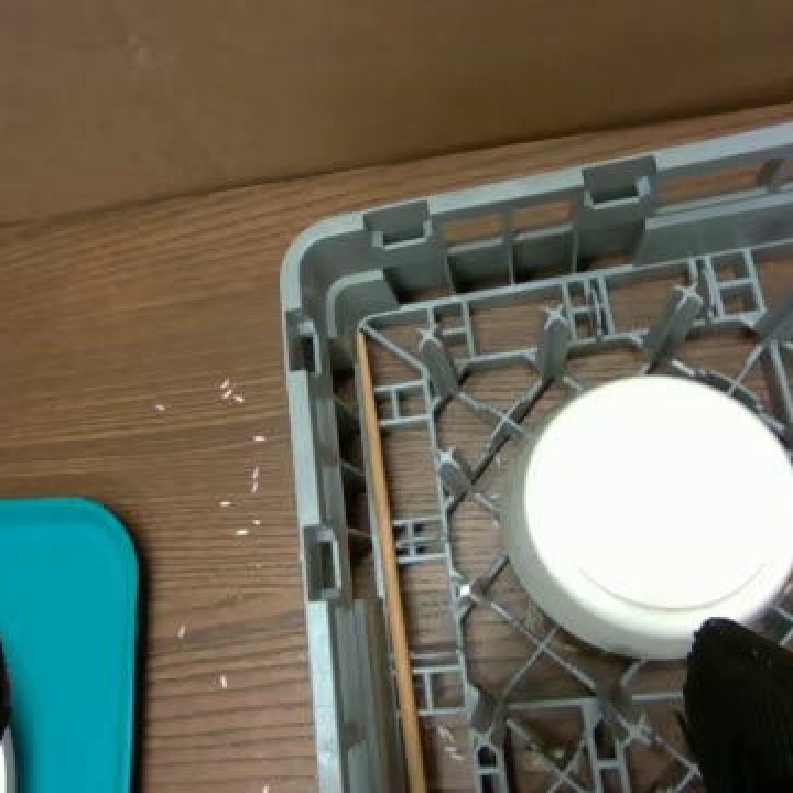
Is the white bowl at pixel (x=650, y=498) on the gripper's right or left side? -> right
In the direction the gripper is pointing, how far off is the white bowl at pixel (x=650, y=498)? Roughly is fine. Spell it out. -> six inches
